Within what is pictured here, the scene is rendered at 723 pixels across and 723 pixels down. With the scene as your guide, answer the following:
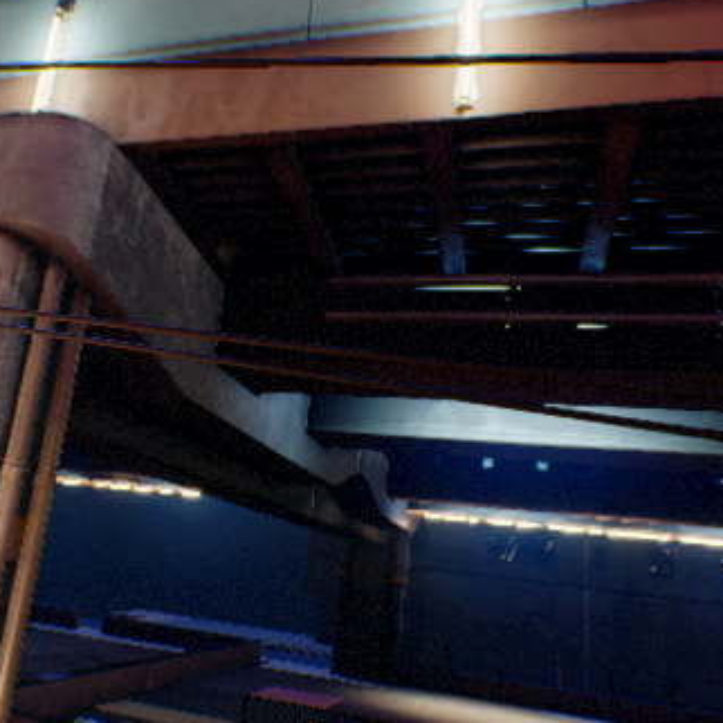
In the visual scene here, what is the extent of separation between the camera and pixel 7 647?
6.77 meters

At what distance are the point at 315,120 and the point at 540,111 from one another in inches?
87.4

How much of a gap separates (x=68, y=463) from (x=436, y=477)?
1527cm

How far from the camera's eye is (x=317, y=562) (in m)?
47.0

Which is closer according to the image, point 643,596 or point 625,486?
point 625,486

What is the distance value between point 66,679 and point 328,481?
978 centimetres

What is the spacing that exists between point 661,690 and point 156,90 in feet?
149

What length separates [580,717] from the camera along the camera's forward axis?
3192 centimetres

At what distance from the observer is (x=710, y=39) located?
275 inches

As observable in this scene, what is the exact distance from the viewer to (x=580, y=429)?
1488cm

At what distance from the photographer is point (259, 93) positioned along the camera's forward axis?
781 cm

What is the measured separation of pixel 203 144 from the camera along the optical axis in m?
7.89

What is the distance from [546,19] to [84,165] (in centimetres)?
492

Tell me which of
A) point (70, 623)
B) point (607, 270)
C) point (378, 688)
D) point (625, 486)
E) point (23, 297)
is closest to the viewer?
point (23, 297)

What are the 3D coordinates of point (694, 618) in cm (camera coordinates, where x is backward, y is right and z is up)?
(-4255, 1819, -1427)

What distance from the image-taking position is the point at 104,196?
7651 millimetres

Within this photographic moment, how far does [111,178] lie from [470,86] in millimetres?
3941

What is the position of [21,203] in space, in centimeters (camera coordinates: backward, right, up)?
(-698, -349, 163)

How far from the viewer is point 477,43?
737 centimetres

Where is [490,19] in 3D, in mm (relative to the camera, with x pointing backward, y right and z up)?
(-7492, 1260, 3460)

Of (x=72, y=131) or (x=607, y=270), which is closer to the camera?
(x=72, y=131)

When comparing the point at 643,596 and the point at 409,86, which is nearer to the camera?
the point at 409,86

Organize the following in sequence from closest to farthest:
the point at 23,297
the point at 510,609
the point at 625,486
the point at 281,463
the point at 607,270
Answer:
the point at 23,297
the point at 607,270
the point at 281,463
the point at 625,486
the point at 510,609
